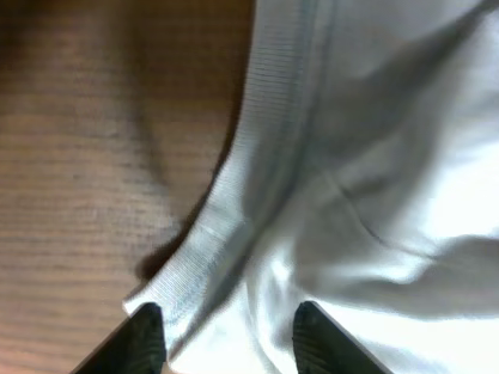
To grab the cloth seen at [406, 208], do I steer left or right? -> right
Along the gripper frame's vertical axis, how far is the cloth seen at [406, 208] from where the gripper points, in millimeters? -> 21 up
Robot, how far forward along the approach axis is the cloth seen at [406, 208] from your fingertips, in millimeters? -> 20
